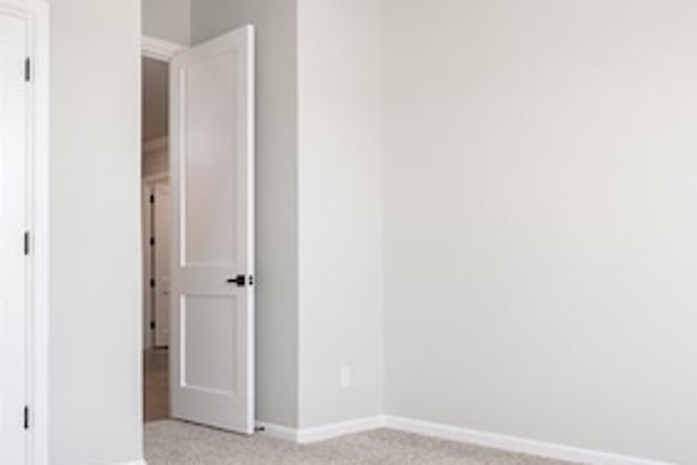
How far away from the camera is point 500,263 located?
4.08m

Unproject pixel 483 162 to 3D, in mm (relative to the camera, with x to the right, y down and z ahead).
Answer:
(741, -398, 4177)

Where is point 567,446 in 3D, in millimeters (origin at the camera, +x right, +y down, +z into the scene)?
(1081, 1072, 3774)

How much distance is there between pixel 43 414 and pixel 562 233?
2630 mm

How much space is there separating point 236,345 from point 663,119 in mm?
2559

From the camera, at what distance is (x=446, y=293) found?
4.33m

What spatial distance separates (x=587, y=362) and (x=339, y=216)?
1.61 meters

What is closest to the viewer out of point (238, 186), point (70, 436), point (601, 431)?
point (70, 436)

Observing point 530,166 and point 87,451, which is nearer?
point 87,451

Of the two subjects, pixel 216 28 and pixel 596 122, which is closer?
pixel 596 122

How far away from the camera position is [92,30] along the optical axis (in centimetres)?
321

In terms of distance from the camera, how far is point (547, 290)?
3.88 metres

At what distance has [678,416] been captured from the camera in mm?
3422

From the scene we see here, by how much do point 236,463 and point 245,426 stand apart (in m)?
0.64

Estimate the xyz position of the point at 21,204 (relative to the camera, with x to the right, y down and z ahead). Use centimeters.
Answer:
(-139, -12, 296)

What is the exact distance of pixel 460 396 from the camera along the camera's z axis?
13.8ft

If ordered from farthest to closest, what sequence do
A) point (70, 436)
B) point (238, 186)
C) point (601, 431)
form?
point (238, 186)
point (601, 431)
point (70, 436)

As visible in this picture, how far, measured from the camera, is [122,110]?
3292 mm

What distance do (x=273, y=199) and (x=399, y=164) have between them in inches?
33.0

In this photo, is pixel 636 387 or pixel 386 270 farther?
pixel 386 270

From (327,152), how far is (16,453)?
2.38 metres

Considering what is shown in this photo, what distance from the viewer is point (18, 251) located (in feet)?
9.67

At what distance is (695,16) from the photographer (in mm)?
3409
